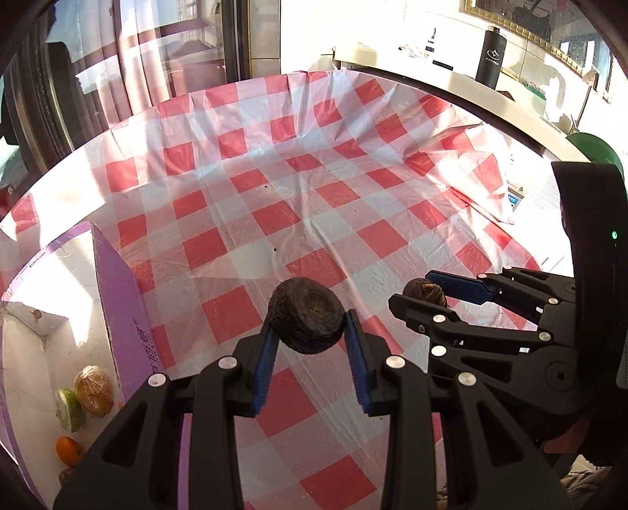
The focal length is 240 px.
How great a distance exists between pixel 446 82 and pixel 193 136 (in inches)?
22.87

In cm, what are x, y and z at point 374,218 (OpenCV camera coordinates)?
(9.3, -6.1, 35.7)

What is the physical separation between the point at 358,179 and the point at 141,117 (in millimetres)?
394

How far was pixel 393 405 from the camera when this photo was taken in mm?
65

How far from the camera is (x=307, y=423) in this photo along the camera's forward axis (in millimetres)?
193

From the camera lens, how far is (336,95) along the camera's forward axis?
0.443 m

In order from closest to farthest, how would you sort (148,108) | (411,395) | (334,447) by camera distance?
(411,395) < (334,447) < (148,108)

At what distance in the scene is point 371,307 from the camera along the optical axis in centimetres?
26.9

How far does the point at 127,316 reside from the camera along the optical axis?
0.171 metres

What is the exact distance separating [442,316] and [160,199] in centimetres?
44.5

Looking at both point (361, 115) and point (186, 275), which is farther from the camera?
point (361, 115)

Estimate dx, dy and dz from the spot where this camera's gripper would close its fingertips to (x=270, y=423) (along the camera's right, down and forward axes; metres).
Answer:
(-0.040, 0.124, 0.060)

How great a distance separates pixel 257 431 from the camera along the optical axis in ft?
0.606

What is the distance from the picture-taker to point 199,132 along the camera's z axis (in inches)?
13.75

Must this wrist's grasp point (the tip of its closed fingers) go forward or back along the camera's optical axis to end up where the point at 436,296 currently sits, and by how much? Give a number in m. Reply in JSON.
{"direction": "forward", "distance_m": 0.022}

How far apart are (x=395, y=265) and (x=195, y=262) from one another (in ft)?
0.869

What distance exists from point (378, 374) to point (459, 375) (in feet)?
0.099

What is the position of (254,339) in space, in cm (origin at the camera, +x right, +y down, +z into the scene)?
(-2.5, 3.4, 9.5)

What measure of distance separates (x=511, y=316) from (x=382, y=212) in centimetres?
26.4

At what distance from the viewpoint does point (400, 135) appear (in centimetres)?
42.5

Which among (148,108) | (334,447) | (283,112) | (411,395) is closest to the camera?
(411,395)

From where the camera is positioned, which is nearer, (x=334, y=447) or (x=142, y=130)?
(x=334, y=447)

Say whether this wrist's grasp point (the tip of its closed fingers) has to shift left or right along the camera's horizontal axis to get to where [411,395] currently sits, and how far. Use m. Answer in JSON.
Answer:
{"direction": "right", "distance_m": 0.030}

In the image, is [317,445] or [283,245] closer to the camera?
[317,445]

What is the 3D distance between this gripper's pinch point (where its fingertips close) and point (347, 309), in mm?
143

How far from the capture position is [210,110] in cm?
33.6

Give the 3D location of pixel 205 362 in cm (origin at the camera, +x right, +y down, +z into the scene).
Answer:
(-11.4, 11.0, 22.2)
